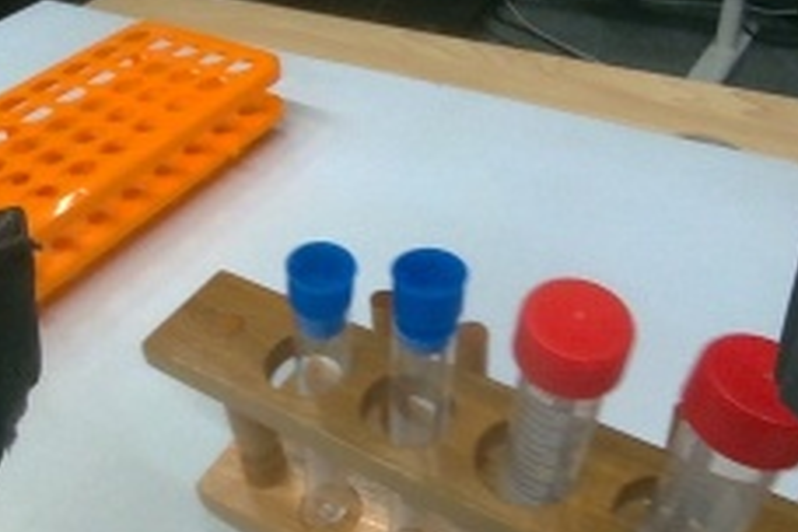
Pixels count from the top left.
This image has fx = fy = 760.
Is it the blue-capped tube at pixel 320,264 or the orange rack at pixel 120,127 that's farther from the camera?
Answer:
The orange rack.
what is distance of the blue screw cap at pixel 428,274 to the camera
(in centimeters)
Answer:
Approximately 16.4 cm.
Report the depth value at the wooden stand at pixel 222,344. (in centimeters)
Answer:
Approximately 20.5 cm.
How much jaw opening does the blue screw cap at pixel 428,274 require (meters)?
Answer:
Approximately 0.014 m.
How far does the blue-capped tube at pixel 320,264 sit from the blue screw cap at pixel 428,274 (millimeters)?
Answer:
Approximately 26 mm.
